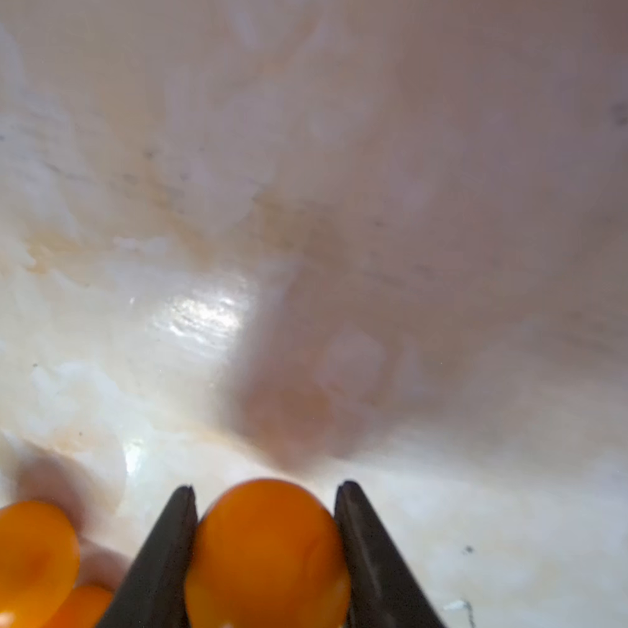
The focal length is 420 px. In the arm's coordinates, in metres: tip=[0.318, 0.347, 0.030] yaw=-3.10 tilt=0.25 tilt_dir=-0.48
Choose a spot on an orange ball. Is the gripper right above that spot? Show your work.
Orange ball: at (12, 574)
Spot straight below the gripper: (263, 507)
Offset right in the image ~ -0.066 m
Offset up in the image ~ -0.027 m
Image right, in the arm's axes = (cos(yaw), sin(yaw)) = (cos(-3.10), sin(-3.10)) = (-0.999, -0.042)
Image up, in the arm's axes = (-sin(yaw), cos(yaw)) = (0.042, -0.999)
Move = offset right * image right + offset up * image up = -0.066 * (-0.999, -0.042) + (-0.027) * (0.042, -0.999) = (0.065, 0.030) m
New position = tip + move = (0.318, 0.347) + (0.065, 0.030) = (0.383, 0.377) m
Length of the move = sqrt(0.065**2 + 0.030**2) = 0.072 m
Lined up (within 0.02 m)? 0.072 >= 0.02, so no
